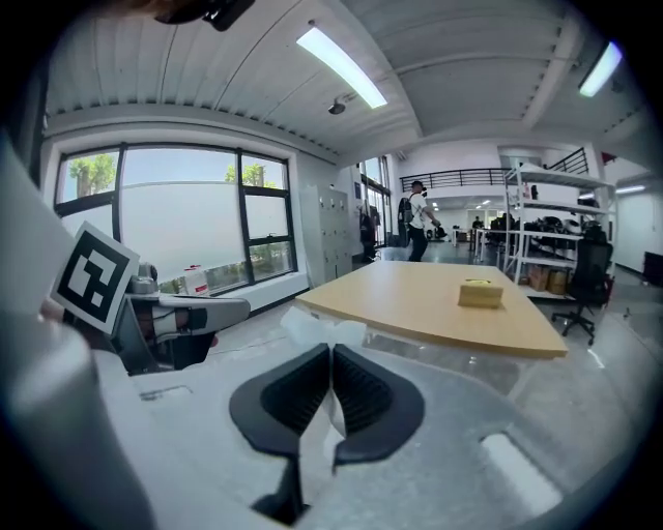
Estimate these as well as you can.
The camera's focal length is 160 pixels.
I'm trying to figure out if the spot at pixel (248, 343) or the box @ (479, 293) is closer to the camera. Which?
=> the box @ (479, 293)
